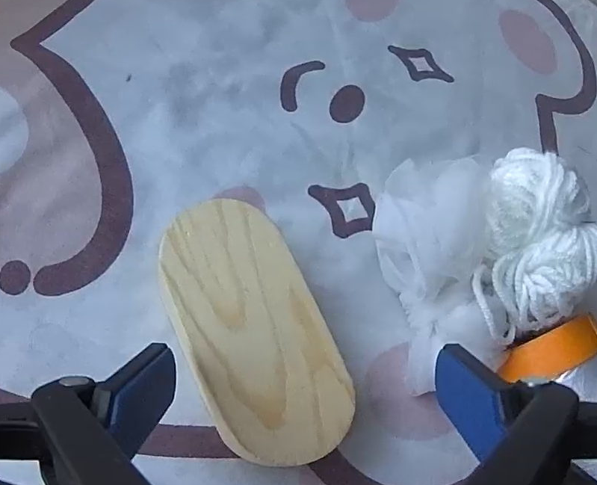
### Please tell me the depth of point (175, 442) as seen from the camera. Use mm. Tell me briefly.
Estimated at 174 mm.

### So which is further, point (436, 72) or the bear-print cloth near (8, 352)? Tell me briefly.
Point (436, 72), by depth.

### What distance is the oval wooden board near (251, 338) from the camera at (mm)? Tell me briefly.
172 mm from the camera.

### Can you tell if point (291, 365) is more than 80 mm away from the camera? Reply YES or NO.
YES.

### Is distance camera to point (298, 7) smaller than 200 mm? Reply YES or NO.
NO.

